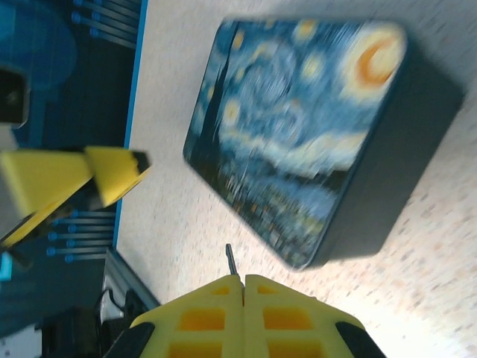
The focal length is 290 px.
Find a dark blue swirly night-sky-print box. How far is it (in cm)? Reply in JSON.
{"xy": [299, 93], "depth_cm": 16.3}
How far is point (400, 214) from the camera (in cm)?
18.7
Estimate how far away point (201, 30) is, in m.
0.433
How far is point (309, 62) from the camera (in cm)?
15.9
